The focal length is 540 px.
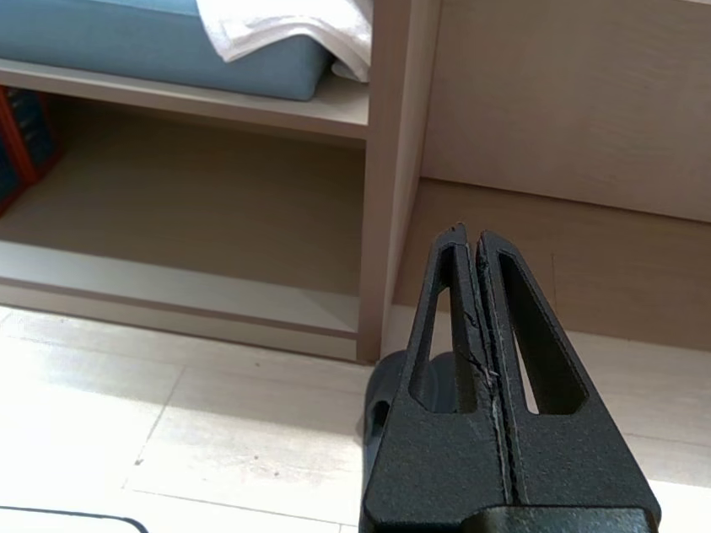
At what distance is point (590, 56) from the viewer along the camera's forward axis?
3.176 ft

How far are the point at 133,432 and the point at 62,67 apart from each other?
48.2 centimetres

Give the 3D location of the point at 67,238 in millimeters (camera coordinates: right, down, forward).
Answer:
(-475, -48, 974)

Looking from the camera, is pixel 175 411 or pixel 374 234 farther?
pixel 175 411

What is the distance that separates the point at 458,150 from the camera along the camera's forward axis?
117.5 centimetres

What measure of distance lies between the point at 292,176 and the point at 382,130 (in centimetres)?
53.4

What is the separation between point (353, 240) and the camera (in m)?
0.979

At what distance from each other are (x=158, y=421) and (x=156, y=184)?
18.19 inches

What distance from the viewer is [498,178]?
1.197 metres

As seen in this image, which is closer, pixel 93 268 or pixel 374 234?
pixel 374 234

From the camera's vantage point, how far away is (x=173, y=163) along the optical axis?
3.681ft

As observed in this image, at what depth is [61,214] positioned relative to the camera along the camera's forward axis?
1017 millimetres

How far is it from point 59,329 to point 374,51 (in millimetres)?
704

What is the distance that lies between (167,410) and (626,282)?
840 millimetres

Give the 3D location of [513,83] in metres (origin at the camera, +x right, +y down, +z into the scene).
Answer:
(0.311, -0.363, 1.041)

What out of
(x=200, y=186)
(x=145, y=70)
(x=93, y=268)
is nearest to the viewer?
(x=145, y=70)

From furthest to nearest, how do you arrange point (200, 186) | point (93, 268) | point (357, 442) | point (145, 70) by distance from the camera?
point (200, 186), point (93, 268), point (357, 442), point (145, 70)

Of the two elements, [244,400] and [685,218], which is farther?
[685,218]

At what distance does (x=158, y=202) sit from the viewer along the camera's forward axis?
41.04 inches

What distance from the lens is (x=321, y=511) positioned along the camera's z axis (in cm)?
72.9

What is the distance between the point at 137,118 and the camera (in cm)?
122.2

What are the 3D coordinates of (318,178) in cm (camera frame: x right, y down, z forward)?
(-7.1, -17.5, 109.9)

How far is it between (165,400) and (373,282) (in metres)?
0.362
